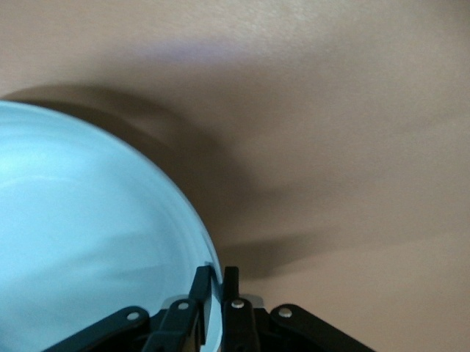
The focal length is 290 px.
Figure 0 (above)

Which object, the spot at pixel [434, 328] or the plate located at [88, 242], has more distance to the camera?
spot at pixel [434, 328]

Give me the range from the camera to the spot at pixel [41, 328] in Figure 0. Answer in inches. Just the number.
7.2

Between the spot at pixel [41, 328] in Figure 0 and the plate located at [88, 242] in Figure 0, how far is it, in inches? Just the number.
2.9

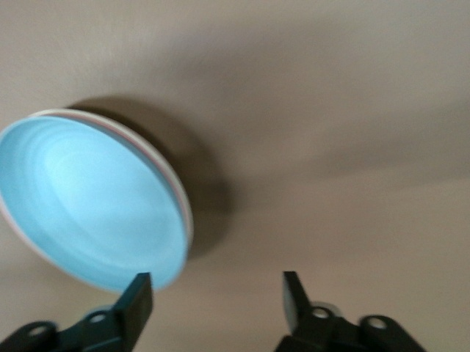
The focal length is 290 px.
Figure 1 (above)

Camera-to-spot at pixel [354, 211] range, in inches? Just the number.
9.5

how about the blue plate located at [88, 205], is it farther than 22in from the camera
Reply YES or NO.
NO.

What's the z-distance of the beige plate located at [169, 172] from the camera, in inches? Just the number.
9.5

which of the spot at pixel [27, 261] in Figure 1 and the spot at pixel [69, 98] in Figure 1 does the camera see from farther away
spot at pixel [27, 261] in Figure 1

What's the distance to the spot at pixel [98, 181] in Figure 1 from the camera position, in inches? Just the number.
10.5

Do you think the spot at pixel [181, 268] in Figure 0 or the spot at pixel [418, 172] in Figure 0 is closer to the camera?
spot at pixel [418, 172] in Figure 0

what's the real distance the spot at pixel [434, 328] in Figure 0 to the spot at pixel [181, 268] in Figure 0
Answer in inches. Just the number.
7.1

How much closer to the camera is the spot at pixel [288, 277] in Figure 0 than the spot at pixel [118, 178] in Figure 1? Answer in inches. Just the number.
3.1

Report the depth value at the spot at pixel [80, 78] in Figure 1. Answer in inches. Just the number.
9.2

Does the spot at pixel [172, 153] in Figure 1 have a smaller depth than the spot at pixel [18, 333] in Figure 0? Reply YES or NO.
NO.

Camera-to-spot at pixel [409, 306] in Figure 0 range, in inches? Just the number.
7.4

